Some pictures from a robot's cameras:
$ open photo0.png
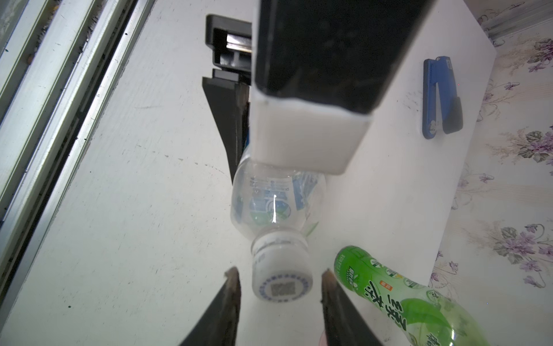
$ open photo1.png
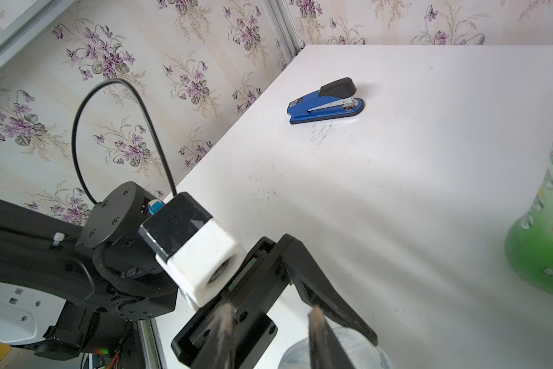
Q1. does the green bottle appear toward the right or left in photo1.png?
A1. Right

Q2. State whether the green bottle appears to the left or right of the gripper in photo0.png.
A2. Right

